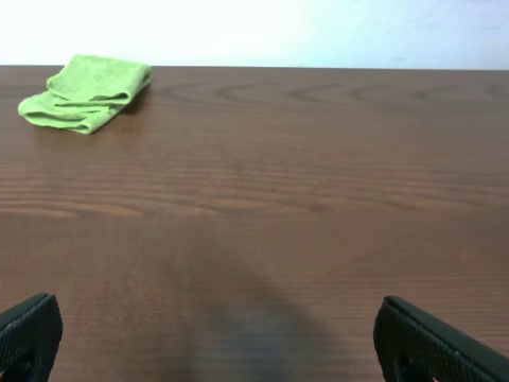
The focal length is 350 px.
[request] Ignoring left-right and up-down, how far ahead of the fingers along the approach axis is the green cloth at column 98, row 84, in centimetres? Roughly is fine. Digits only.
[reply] 41
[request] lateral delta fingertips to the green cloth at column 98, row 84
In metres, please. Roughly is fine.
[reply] 0.16 left
